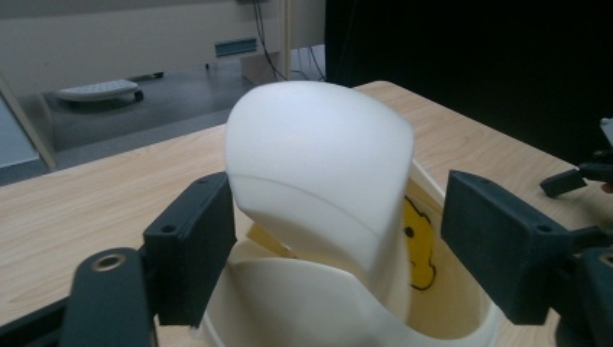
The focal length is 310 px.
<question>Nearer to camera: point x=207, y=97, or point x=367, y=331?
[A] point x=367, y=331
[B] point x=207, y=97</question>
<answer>A</answer>
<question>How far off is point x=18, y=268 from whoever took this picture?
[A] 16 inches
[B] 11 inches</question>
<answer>B</answer>
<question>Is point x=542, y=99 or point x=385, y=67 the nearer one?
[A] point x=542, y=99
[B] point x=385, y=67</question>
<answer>A</answer>
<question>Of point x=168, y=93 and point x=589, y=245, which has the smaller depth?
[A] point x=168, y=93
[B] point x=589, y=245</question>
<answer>B</answer>
